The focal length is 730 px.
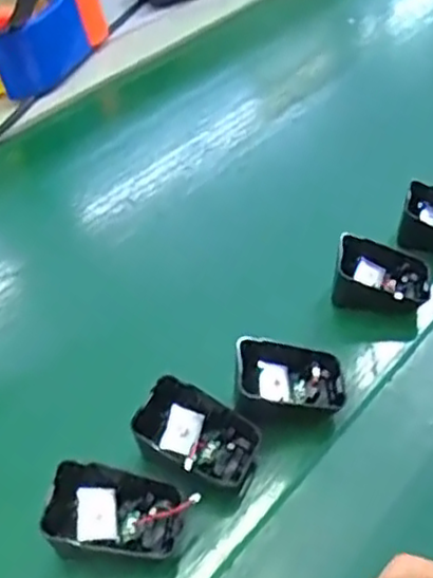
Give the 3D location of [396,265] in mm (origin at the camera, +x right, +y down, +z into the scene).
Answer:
(130, -17, 513)

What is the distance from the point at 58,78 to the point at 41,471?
14.34 inches

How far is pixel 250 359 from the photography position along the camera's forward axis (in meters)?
0.446

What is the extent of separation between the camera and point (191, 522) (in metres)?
0.424

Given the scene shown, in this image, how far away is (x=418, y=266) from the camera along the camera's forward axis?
0.511 metres

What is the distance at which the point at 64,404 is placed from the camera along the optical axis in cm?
64.5

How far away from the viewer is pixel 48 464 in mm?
606

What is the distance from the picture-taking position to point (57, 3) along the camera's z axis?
0.684 meters

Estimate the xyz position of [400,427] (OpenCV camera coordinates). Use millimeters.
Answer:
(113, 84, 437)

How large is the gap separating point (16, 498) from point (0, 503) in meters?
0.012

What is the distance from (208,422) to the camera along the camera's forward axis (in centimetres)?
44.0

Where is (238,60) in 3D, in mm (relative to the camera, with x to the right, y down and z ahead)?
(30, -304, 963)

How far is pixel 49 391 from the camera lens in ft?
2.101

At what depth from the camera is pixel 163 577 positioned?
1.358 ft
